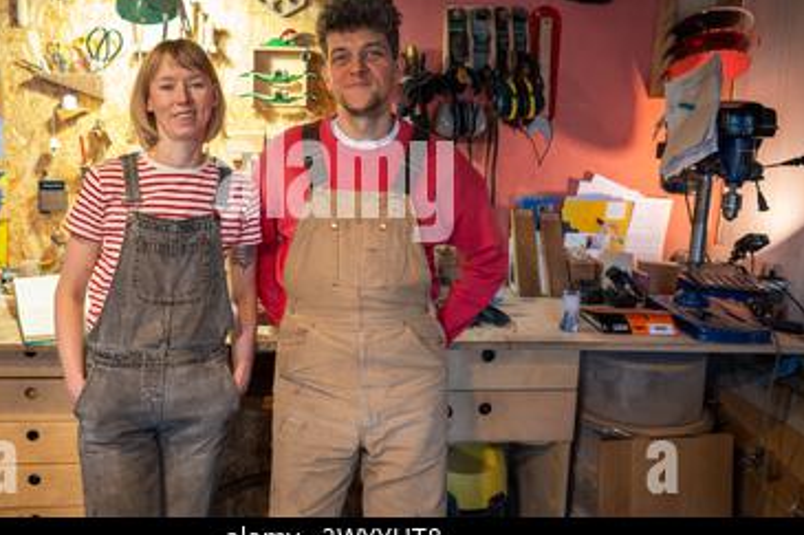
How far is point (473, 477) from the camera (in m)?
2.114
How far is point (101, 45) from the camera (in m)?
2.314
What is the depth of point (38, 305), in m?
1.855
